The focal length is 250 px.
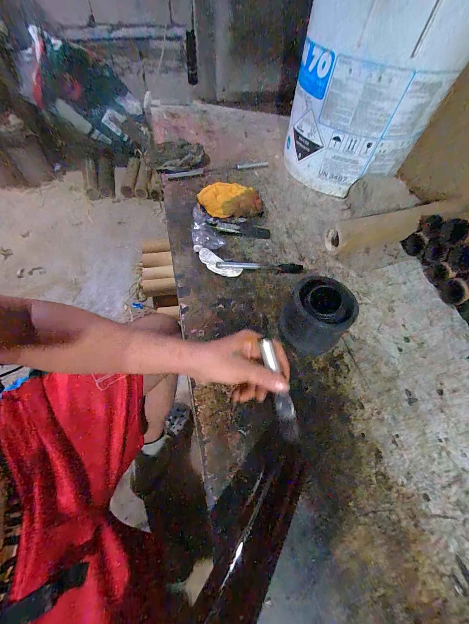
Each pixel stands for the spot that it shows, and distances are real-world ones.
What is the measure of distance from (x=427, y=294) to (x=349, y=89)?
0.471 m

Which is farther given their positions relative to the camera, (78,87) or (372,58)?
(78,87)

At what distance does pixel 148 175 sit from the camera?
4.009ft

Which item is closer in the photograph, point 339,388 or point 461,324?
point 339,388

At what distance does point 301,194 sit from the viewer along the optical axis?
701 mm

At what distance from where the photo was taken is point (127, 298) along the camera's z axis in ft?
3.633

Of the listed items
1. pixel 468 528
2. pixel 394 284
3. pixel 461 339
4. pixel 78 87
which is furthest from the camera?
pixel 78 87

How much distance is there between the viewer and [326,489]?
33.8 centimetres

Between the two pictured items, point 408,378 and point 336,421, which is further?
point 408,378

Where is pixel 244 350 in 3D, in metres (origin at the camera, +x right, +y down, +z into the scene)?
(0.013, 0.050, 0.325)

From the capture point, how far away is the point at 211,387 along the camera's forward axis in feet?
1.293

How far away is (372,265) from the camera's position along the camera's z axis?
582 mm

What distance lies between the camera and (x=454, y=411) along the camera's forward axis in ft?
1.351

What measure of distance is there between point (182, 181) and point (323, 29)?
436 millimetres

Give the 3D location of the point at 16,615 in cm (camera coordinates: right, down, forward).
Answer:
(-23.6, 32.9, 27.1)

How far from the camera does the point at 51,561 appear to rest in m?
0.309

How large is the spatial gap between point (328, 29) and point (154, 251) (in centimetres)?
85.9

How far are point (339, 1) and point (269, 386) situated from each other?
71.8cm

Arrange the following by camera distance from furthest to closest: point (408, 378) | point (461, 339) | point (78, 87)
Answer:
1. point (78, 87)
2. point (461, 339)
3. point (408, 378)

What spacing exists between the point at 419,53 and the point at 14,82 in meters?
1.806

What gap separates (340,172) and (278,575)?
2.640 feet

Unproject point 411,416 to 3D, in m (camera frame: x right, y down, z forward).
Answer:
(0.282, 0.167, 0.399)

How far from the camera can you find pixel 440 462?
1.206 ft
